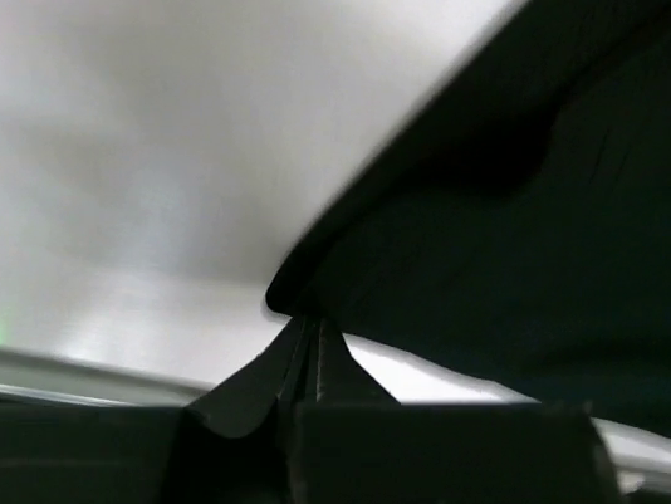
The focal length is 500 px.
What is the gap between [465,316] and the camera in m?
0.177

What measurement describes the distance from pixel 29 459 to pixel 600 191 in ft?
0.446

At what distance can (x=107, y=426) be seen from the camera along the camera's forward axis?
3.3 centimetres

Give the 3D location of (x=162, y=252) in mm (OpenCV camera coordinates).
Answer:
(-50, 0, 142)

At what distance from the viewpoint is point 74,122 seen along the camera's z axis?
10.6 cm

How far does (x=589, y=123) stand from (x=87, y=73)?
107mm

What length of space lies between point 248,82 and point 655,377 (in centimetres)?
22.9

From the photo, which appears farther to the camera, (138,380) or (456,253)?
(138,380)

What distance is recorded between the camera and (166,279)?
0.500 ft

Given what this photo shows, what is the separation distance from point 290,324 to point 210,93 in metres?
0.063

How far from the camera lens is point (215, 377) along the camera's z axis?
0.213 meters

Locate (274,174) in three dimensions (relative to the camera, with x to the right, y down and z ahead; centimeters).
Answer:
(-1.5, -1.9, 11.9)

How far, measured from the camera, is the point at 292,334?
0.403 ft

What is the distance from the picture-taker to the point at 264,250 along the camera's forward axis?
0.143 m

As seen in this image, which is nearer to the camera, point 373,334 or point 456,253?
point 456,253

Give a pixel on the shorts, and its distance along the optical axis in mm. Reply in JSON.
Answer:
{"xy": [542, 254], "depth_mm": 150}

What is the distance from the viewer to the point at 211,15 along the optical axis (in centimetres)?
8.9

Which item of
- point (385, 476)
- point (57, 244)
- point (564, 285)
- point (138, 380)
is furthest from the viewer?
point (138, 380)
